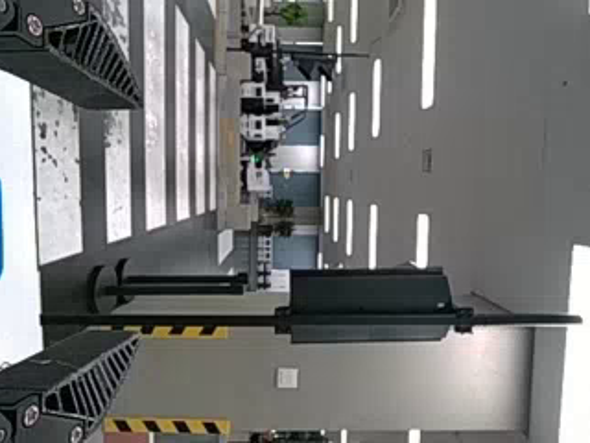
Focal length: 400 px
### Work out how far point column 109, row 215 is from the camera's viewpoint. Give it in meters.
2.60 meters or so.

### What's the camera-distance offset of point column 393, row 253 beyond point column 461, row 65, in meters?
Point column 393, row 253 sits 1.98 meters further back.

### What's the depth of point column 436, row 349 in this frame, in meters?
Depth: 2.54 meters.

### How far does the camera sit from point column 190, row 399, in meters?
Its depth is about 2.47 meters.

### Of point column 576, row 257 and point column 257, row 178, which one is farther from the camera?
Point column 257, row 178, I'd say.

### Straight-line distance, point column 461, row 65 to point column 257, row 178, in meters?
~6.82 meters

